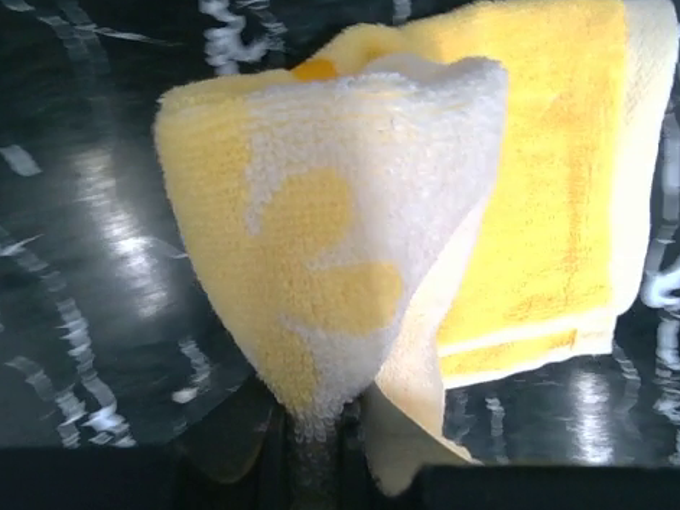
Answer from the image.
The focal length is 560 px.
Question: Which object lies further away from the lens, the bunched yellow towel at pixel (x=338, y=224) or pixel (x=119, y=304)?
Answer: pixel (x=119, y=304)

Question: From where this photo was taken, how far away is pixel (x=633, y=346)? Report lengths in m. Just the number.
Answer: 0.228

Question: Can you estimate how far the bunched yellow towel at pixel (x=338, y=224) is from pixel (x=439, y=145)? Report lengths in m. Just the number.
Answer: 0.024

